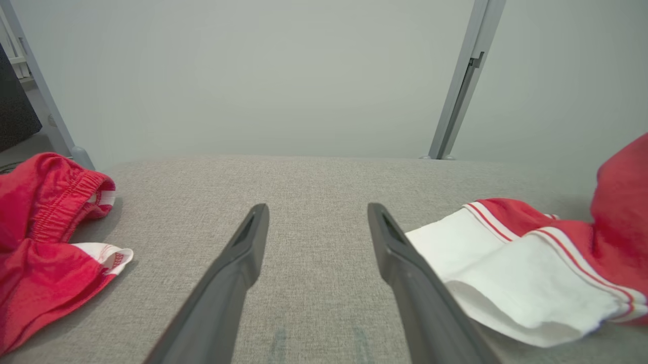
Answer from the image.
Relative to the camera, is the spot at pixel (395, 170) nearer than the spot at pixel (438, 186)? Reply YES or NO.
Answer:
NO.
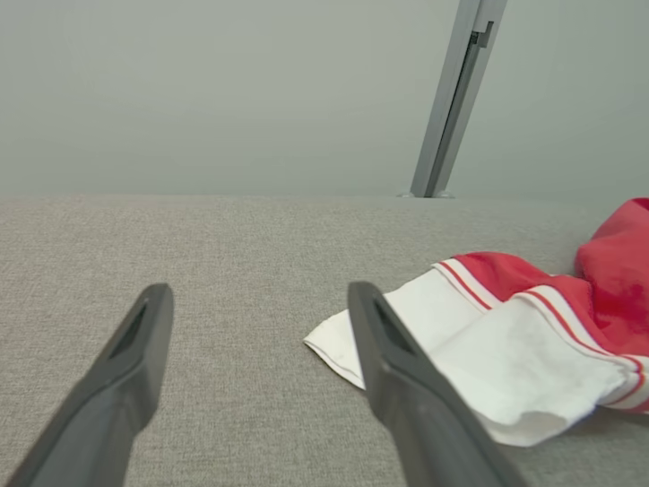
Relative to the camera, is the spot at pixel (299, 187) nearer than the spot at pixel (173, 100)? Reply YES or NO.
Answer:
NO.
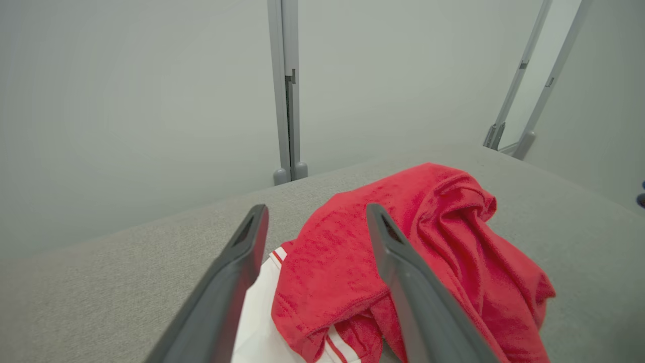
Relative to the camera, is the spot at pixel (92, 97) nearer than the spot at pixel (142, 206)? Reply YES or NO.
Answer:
YES.
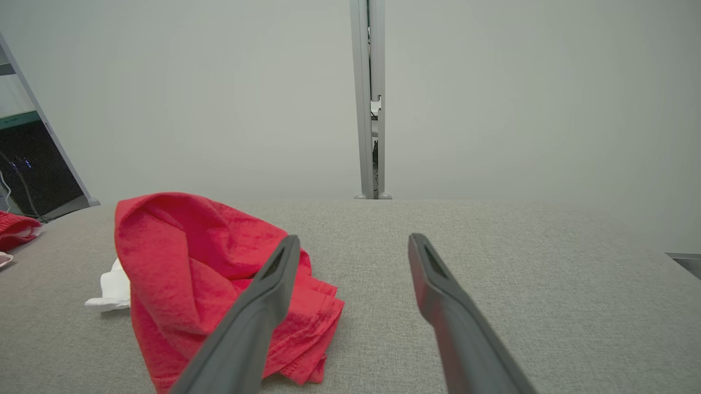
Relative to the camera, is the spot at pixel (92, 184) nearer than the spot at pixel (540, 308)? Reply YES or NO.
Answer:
NO.
